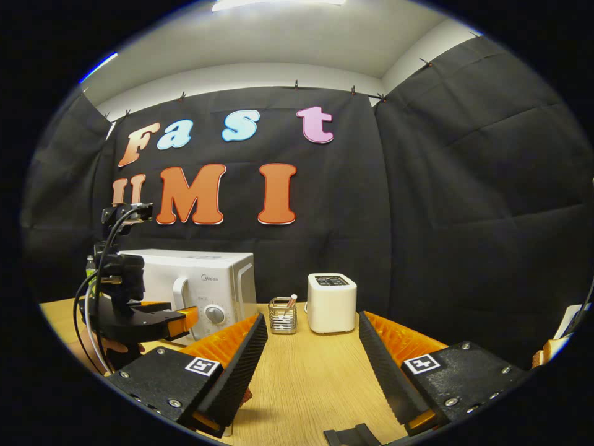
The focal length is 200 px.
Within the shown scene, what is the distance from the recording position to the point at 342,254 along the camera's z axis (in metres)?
0.82

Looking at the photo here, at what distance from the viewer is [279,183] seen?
837 mm

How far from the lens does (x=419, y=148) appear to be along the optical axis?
712 mm

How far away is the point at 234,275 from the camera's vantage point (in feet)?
1.24

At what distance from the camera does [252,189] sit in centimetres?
82.0

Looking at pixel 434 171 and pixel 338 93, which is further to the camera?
pixel 338 93

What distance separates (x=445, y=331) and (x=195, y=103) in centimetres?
180.4

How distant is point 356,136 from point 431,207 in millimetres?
565

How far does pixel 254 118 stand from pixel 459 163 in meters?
0.97

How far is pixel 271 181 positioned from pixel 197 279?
0.60m

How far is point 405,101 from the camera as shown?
78.0 cm

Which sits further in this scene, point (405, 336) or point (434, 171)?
point (434, 171)

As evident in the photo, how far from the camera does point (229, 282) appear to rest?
1.129 feet

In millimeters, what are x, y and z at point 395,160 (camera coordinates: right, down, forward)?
(487, -358, 849)

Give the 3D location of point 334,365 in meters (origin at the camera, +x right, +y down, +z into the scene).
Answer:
(0.071, 0.335, 0.299)

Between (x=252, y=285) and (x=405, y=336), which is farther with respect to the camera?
(x=252, y=285)

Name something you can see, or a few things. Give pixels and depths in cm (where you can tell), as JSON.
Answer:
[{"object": "microwave", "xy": [203, 279], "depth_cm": 33.6}, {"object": "table", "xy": [309, 371], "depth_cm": 28.6}, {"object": "white toaster-like appliance", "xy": [332, 303], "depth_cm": 44.4}, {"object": "small wire cup", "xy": [283, 314]}]

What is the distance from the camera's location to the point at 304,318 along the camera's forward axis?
0.57 metres
